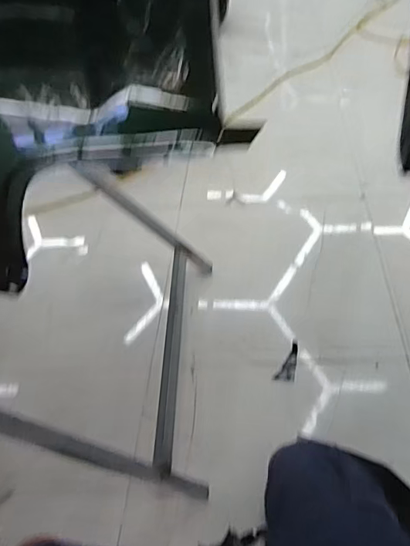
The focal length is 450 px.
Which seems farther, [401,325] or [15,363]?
[15,363]

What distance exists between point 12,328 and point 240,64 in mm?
1973

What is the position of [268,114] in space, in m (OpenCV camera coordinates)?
(0.237, -0.583, 1.603)

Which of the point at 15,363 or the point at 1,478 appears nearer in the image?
the point at 1,478

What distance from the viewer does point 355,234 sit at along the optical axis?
129.3 cm

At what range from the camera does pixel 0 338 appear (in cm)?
121.8

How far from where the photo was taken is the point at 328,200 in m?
1.439

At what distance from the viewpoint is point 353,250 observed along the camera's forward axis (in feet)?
4.087

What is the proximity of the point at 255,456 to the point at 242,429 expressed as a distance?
6.4 cm

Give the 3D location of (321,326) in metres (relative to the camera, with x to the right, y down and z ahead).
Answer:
(0.295, 0.133, 1.100)

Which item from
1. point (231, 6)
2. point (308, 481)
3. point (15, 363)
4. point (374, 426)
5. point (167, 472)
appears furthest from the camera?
point (231, 6)

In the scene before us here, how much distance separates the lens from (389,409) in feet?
3.034

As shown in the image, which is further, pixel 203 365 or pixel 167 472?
pixel 203 365

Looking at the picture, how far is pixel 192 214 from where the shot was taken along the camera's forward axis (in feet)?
4.797

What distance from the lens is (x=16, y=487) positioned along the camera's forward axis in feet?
3.167

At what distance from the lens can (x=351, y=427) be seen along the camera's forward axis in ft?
3.050

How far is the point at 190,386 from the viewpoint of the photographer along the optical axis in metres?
1.027

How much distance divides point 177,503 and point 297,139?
1.185 m

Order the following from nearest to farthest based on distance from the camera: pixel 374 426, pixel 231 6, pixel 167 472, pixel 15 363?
pixel 167 472, pixel 374 426, pixel 15 363, pixel 231 6

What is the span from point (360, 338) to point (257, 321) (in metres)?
0.254

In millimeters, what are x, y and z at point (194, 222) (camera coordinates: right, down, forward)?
(-27, -162, 1425)

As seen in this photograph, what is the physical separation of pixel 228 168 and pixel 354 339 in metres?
0.779

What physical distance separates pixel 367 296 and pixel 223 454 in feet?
1.734
